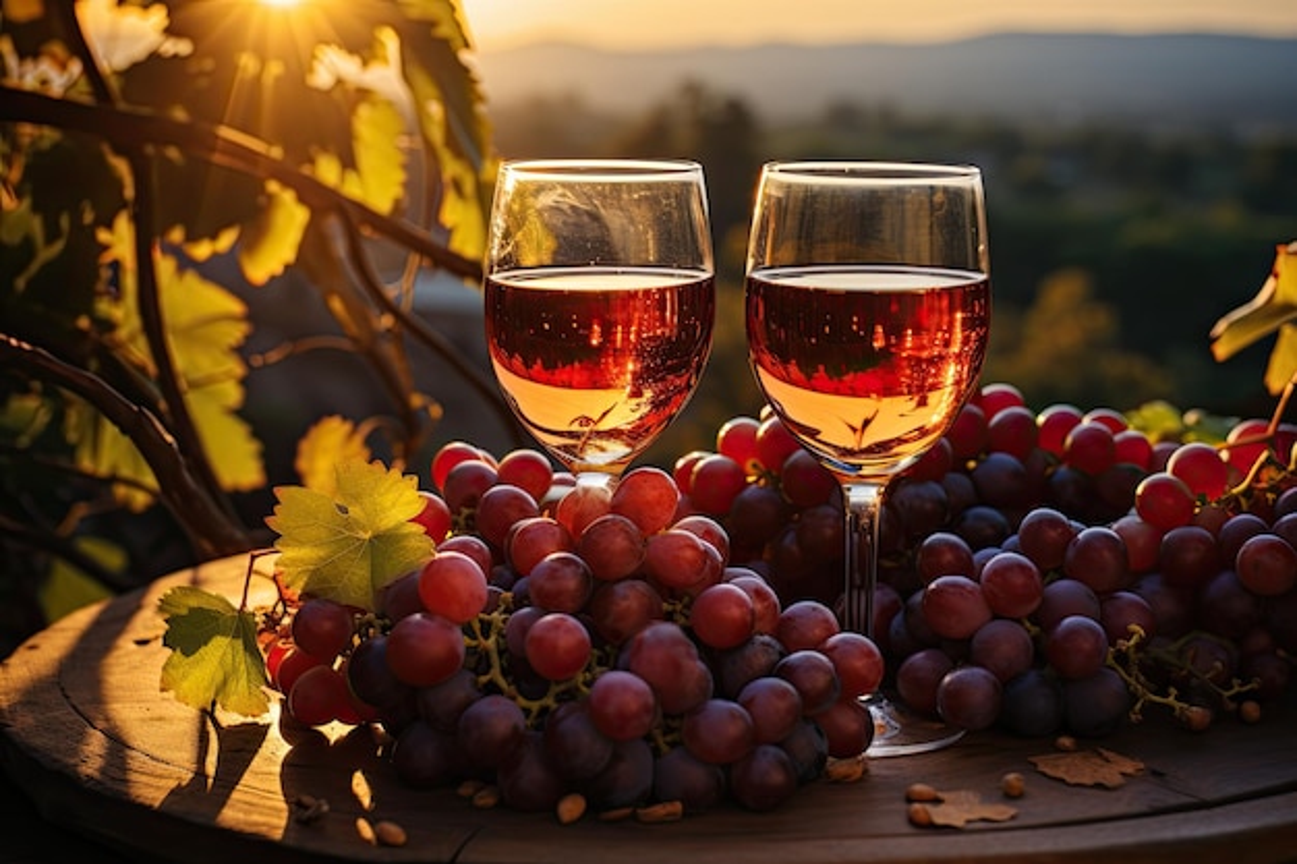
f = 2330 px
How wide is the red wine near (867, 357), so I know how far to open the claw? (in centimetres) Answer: 7
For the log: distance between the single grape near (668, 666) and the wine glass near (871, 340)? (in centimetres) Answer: 12
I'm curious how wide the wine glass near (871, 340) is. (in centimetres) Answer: 8
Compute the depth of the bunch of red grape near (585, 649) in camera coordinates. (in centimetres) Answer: 70
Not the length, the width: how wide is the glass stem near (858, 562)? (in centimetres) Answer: 1
